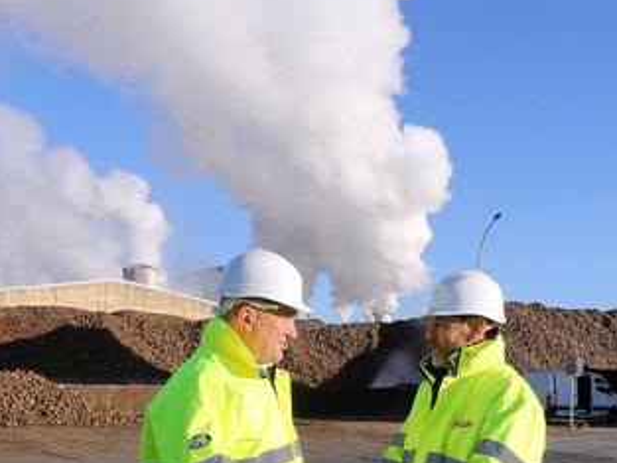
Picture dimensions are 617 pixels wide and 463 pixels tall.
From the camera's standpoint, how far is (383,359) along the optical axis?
2330 inches

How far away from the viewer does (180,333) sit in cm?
5894

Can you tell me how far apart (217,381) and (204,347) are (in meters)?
0.21

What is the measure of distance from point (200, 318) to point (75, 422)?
3597 cm

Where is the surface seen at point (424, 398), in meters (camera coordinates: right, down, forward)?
(0.45, 0.65, 4.02)

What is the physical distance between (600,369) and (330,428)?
90.5 feet

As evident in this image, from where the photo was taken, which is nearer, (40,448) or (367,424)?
(40,448)

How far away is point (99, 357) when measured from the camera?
53142 millimetres

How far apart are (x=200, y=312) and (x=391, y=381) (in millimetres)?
19681

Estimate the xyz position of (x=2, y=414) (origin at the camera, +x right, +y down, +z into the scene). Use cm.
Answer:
(-935, 565, 3250)

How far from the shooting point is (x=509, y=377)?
12.4 feet

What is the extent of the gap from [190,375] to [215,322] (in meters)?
0.30

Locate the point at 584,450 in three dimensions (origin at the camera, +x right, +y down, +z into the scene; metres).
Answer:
(6.36, 5.05, 23.42)

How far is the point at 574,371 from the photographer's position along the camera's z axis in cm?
3511

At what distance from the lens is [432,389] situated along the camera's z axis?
4.01 metres

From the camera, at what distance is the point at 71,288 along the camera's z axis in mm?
66163

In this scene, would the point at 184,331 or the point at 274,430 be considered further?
the point at 184,331

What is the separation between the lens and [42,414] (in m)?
33.7

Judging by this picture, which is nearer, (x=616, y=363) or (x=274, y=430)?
(x=274, y=430)

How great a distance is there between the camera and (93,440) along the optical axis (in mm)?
27265

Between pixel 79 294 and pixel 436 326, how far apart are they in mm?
64053

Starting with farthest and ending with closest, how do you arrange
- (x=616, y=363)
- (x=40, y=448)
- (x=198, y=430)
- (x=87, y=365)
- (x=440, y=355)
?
(x=616, y=363), (x=87, y=365), (x=40, y=448), (x=440, y=355), (x=198, y=430)

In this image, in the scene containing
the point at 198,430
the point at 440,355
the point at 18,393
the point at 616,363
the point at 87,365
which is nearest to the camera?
the point at 198,430
